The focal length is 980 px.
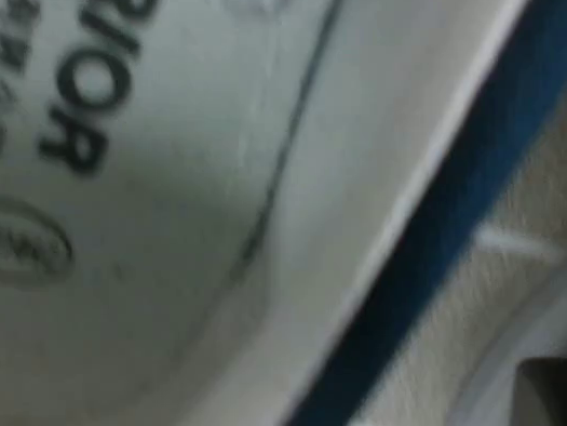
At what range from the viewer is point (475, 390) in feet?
0.52

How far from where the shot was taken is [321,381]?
83 mm

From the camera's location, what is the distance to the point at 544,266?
0.15 metres

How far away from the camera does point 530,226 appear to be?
0.15 m

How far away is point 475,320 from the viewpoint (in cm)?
15.7

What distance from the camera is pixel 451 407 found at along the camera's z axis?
6.42 inches

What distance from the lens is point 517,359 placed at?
0.15 meters
